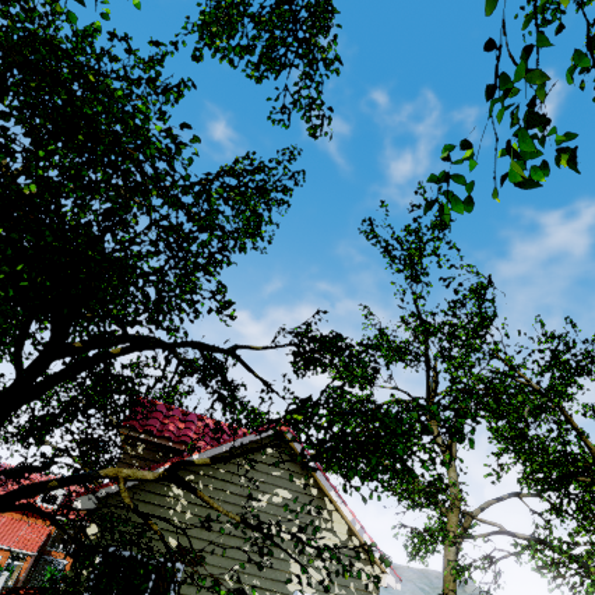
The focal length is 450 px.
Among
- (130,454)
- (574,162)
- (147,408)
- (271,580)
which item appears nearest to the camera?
(574,162)

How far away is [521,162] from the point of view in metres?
6.44

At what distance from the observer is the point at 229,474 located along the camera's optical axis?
1268 cm

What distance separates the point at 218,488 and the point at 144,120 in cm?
958

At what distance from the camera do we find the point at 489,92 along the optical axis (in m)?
4.37

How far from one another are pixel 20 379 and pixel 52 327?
139 centimetres

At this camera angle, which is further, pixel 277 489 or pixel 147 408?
pixel 147 408

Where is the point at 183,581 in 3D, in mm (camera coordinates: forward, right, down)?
(6505, -1604, 4086)

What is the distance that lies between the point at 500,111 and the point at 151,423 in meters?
12.4

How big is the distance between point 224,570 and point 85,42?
50.9 ft

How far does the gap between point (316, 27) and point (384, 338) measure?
23779 mm

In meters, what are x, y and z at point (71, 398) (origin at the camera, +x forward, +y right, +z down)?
(11.06, -5.32, 2.42)

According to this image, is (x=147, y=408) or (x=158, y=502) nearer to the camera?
(x=158, y=502)

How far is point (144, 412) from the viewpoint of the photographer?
44.5ft

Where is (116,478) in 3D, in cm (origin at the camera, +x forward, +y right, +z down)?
(687, -267, 271)

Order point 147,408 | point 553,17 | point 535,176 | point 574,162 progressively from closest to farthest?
point 574,162, point 535,176, point 147,408, point 553,17

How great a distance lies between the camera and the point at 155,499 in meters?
11.9

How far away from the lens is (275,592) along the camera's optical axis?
11729 mm

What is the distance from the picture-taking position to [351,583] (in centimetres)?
1235

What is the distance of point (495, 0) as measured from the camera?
2875 millimetres

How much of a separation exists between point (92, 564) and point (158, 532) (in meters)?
3.33

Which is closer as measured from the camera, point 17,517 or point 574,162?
point 574,162

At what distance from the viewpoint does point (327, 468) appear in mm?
32261
